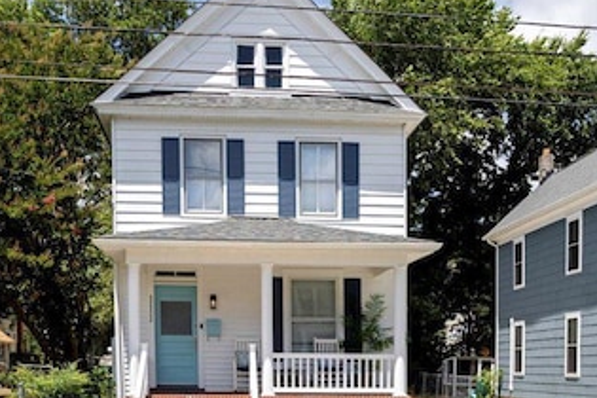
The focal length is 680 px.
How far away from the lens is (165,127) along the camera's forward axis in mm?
14122

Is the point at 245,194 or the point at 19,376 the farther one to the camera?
the point at 245,194

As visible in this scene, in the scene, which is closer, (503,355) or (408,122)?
(408,122)

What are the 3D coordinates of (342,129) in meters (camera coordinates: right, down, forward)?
(0.92, -1.48, 14.47)

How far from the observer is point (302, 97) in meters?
14.7

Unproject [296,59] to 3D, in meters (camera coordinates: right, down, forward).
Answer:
(-0.05, -3.03, 14.72)

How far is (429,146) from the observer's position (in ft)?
91.7

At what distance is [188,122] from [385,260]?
4.98 metres

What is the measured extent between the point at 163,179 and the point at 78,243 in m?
3.23

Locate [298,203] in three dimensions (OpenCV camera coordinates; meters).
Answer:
(-0.01, 0.10, 14.37)

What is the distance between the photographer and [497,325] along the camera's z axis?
954 inches

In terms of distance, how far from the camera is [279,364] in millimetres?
13172

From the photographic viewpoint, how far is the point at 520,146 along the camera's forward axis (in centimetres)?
3235

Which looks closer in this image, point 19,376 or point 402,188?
point 19,376

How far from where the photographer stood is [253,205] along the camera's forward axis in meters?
14.3

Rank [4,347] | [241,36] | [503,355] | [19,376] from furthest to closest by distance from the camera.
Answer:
[4,347] → [503,355] → [241,36] → [19,376]

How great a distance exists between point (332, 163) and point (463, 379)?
47.1 ft

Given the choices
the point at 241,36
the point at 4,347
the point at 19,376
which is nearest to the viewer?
the point at 19,376

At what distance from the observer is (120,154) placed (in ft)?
45.9

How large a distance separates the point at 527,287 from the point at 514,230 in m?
2.04

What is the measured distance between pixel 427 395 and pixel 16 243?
19.2 metres

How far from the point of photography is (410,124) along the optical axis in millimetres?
14614

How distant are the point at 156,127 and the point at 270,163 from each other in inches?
98.1
